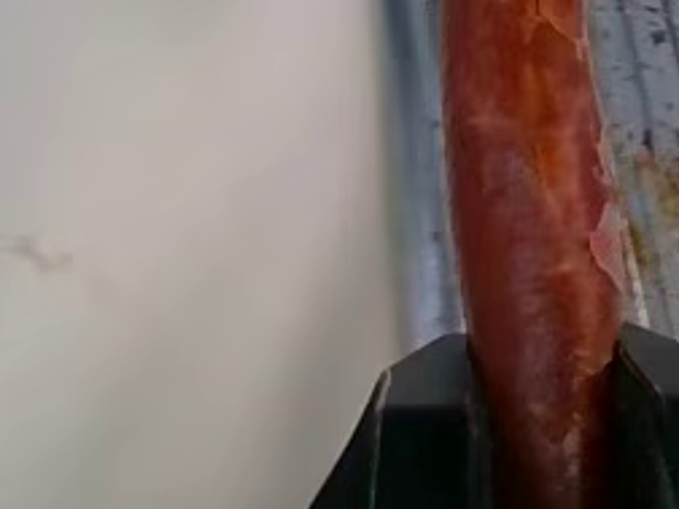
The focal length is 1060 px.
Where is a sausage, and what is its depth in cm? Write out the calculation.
Location: (524, 154)
Edge pixels: (471, 332), (621, 317)
Size in the image = sqrt((621 - 471)**2 + (332 - 317)**2) = 151 px
Actual size ~ 1.2 cm
Distance from the camera = focal length * actual size / size in the image = 1060 * 1.2 / 151 = 8.4 cm
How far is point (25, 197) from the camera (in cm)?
24.4
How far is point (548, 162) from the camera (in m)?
0.092
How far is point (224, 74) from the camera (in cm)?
26.5
